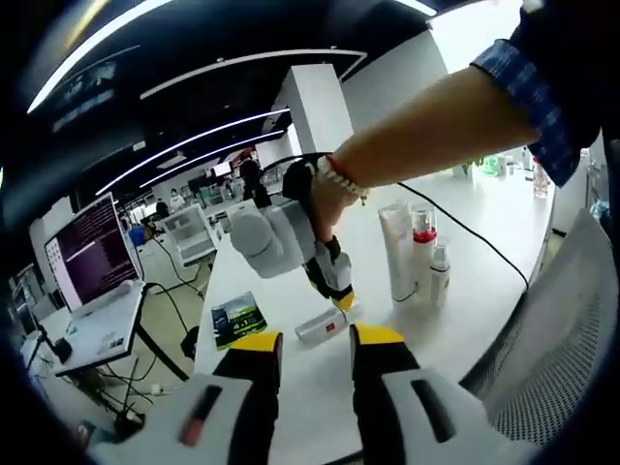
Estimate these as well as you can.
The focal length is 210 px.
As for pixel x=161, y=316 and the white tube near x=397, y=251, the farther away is pixel x=161, y=316.
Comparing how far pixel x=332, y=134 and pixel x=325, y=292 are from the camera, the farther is pixel x=332, y=134.
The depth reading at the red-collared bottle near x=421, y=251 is twenty-seven centimetres.
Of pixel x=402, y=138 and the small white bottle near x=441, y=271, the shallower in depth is pixel x=402, y=138.
